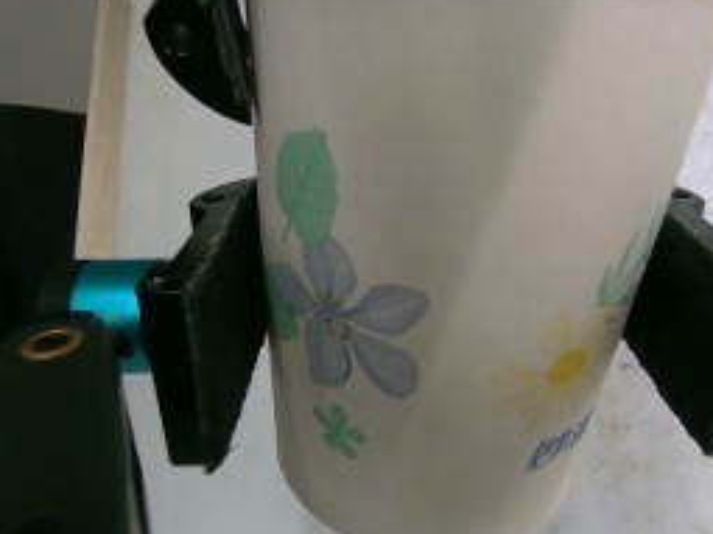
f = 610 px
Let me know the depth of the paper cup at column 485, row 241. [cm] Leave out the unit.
5.7

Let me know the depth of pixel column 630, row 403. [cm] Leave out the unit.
17.8

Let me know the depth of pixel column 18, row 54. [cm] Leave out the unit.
96.3

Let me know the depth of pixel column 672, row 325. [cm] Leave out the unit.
7.5

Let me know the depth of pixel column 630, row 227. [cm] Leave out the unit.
6.0

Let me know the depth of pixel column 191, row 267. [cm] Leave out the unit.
6.4

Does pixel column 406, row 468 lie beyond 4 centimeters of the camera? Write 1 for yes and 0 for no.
1

